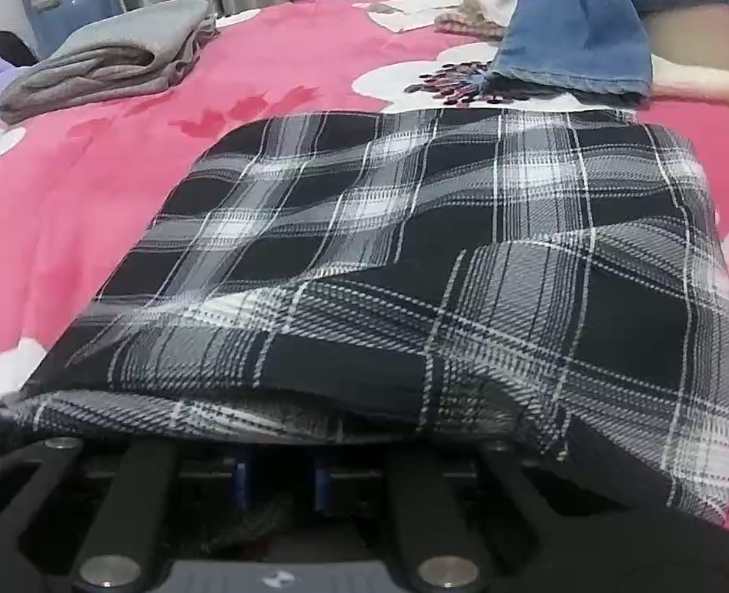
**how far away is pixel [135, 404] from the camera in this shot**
around 8.4 cm

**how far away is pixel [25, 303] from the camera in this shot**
around 25.2 cm

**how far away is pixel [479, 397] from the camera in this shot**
around 8.4 cm

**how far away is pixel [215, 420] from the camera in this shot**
around 8.4 cm

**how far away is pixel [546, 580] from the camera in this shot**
around 5.6 cm

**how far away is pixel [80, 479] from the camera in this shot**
around 7.5 cm

